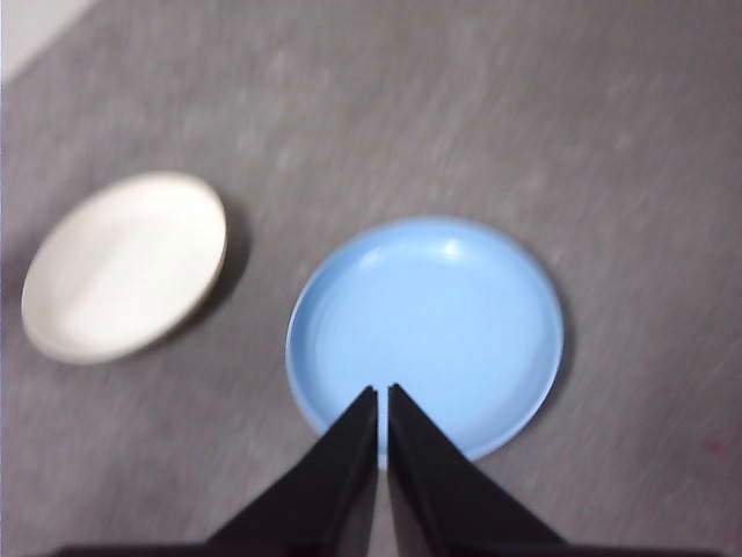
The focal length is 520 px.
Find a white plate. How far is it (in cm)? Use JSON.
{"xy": [132, 260], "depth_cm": 50.3}
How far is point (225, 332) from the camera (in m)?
0.45
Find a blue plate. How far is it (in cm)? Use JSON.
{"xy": [434, 306], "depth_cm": 41.2}
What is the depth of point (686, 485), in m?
0.32
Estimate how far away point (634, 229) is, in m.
0.42
